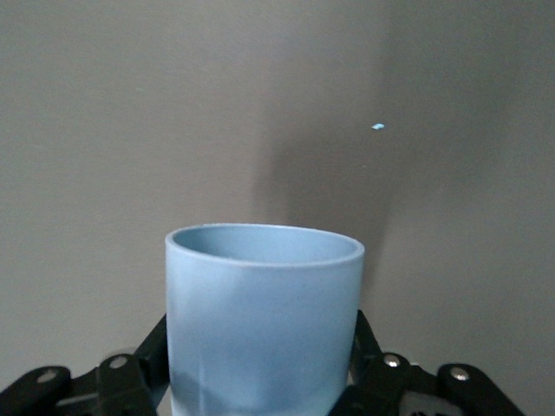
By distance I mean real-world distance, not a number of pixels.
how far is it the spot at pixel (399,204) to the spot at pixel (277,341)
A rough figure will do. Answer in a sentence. The spot at pixel (399,204) and the spot at pixel (277,341) are 16 centimetres apart.
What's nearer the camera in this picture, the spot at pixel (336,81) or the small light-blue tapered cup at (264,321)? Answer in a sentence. Of the spot at pixel (336,81) and the small light-blue tapered cup at (264,321), the camera is closer to the small light-blue tapered cup at (264,321).
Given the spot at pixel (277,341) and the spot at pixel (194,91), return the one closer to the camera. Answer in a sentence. Measured from the camera, the closer of the spot at pixel (277,341) and the spot at pixel (194,91) is the spot at pixel (277,341).
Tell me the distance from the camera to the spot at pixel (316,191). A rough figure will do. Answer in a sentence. From where the picture was taken, the spot at pixel (316,191) is about 24 centimetres away.
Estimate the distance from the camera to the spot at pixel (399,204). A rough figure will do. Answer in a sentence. The spot at pixel (399,204) lies at roughly 24 centimetres from the camera.
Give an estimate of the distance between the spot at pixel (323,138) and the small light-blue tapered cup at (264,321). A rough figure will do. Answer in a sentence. Going straight from the spot at pixel (323,138) to the small light-blue tapered cup at (264,321) covers 16 centimetres.
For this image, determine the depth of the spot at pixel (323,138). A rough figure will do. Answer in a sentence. From where the picture was taken, the spot at pixel (323,138) is about 23 centimetres away.
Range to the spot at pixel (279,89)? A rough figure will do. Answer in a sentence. The image puts the spot at pixel (279,89) at a depth of 23 centimetres.
